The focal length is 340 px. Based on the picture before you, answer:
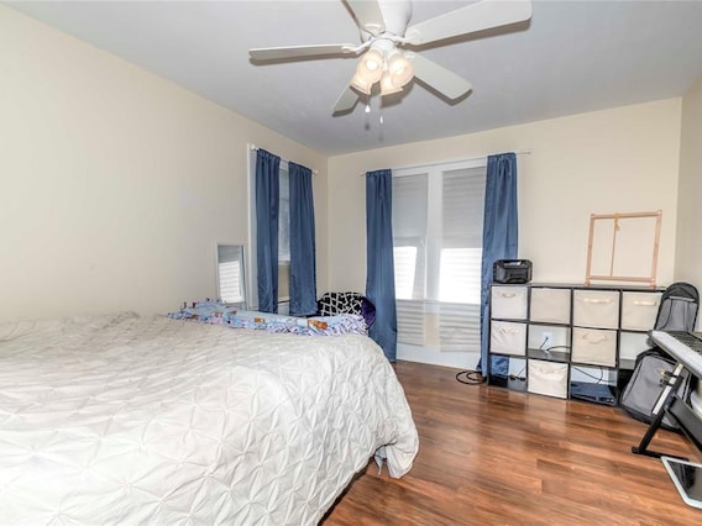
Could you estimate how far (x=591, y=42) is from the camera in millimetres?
2116

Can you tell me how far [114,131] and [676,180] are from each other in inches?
173

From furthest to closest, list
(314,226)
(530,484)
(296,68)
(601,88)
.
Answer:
(314,226)
(601,88)
(296,68)
(530,484)

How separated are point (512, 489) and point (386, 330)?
2.24 m

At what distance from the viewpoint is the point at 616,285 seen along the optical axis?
10.2 ft

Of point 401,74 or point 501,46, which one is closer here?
point 401,74

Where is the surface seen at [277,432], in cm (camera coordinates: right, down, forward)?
(-25, 58, 113)

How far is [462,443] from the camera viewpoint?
7.36 feet

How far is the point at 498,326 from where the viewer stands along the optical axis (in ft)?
10.7

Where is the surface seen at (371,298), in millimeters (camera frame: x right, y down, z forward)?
(233, 423, 4031)

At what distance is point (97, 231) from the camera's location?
204cm

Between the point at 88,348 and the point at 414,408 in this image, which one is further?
the point at 414,408

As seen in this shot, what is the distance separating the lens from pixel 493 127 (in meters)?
3.51

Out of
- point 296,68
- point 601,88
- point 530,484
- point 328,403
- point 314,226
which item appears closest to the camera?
point 328,403

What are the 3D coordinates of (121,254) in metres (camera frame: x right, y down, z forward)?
(-1.54, -0.05, 2.18)

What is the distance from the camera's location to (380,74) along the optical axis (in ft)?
5.12

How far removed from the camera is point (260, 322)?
2027 millimetres

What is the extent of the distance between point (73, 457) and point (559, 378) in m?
3.38

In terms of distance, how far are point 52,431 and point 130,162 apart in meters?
1.99

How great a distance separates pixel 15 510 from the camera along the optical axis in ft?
2.00

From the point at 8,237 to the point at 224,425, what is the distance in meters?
1.69

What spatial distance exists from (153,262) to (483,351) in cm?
312

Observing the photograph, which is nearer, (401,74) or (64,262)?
(401,74)
